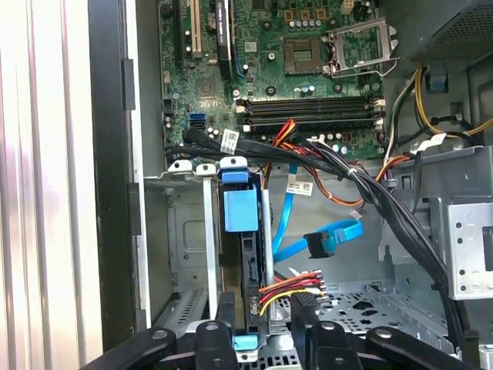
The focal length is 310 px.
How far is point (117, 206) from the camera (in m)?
0.178
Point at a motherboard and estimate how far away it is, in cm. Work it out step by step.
Location: (249, 65)
Edges: (162, 80), (380, 80)
Apparent span = 380 - 162 = 218 px
Physical span ≈ 24.2 cm
Depth = focal length * physical span / apparent span = 310 * 24.2 / 218 = 34.4 cm
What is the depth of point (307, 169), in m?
0.298
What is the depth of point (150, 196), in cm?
28.4
